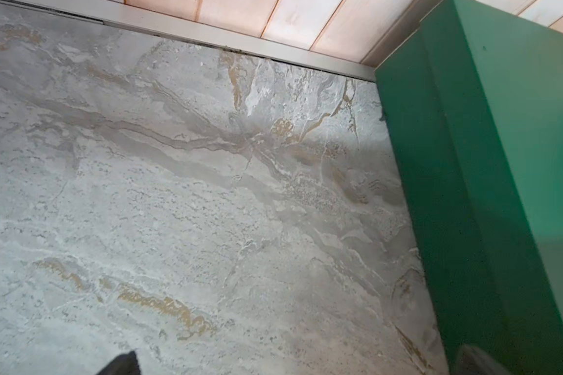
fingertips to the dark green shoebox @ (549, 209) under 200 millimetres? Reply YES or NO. NO
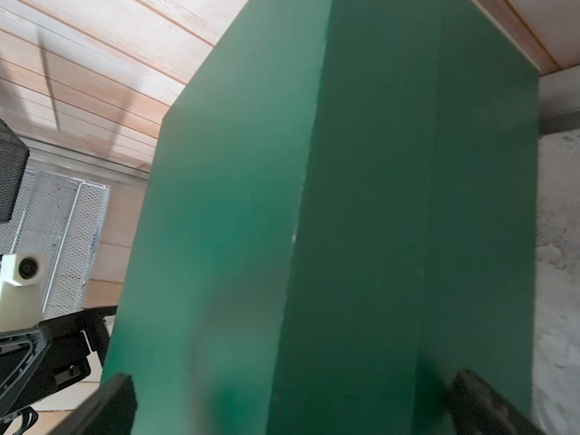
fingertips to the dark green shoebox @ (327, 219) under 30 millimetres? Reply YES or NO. NO
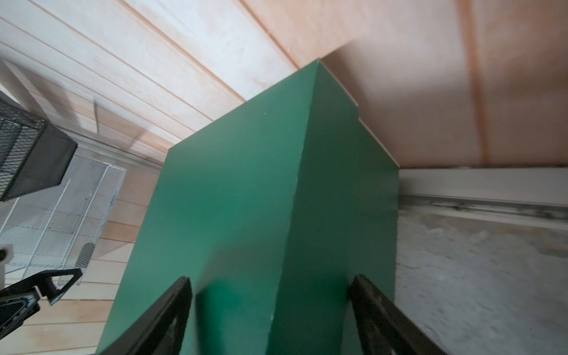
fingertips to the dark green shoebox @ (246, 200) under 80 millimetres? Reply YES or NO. YES
